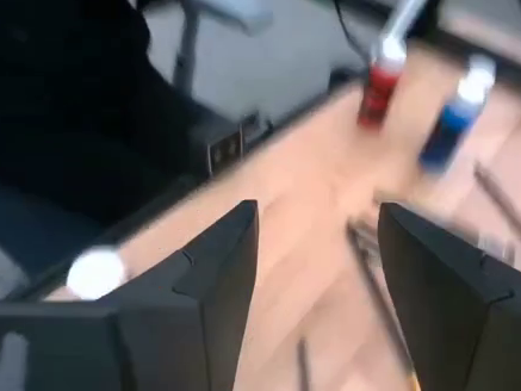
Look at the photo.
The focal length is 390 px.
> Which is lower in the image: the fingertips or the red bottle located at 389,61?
the fingertips
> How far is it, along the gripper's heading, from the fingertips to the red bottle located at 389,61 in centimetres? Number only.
32.1
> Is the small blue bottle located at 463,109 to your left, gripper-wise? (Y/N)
N
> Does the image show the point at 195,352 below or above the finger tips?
below
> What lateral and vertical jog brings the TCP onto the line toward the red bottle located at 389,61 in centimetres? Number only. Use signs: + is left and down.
(-9.3, -2.9)
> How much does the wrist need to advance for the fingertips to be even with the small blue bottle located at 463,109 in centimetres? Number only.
27.6
